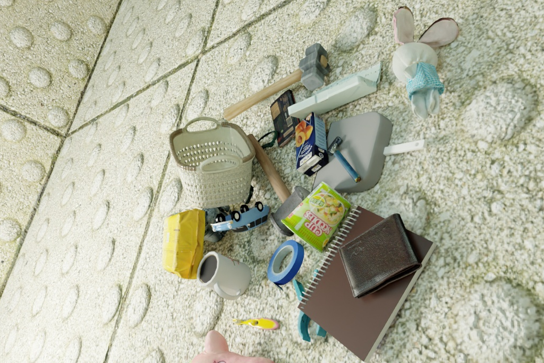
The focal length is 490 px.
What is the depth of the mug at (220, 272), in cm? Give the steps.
Opposite edges: (198, 265), (248, 286)
Actual size ≈ 11.5 cm
Apparent size = √((248 - 198)² + (286 - 265)²) = 54 px
Depth = focal length · actual size / apparent size = 490 · 11.5 / 54 = 104.4 cm
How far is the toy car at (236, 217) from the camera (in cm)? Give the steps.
Opposite edges: (212, 229), (269, 209)
Actual size ≈ 13.2 cm
Apparent size = √((269 - 212)² + (229 - 209)²) = 60 px
Depth = focal length · actual size / apparent size = 490 · 13.2 / 60 = 107.8 cm
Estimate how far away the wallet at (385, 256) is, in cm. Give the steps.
Opposite edges: (345, 272), (409, 240)
Actual size ≈ 11.4 cm
Apparent size = √((409 - 345)² + (272 - 240)²) = 72 px
Depth = focal length · actual size / apparent size = 490 · 11.4 / 72 = 77.6 cm
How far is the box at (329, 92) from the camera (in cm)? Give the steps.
Opposite edges: (289, 114), (380, 75)
Actual size ≈ 21.2 cm
Apparent size = √((380 - 289)² + (114 - 75)²) = 99 px
Depth = focal length · actual size / apparent size = 490 · 21.2 / 99 = 104.9 cm
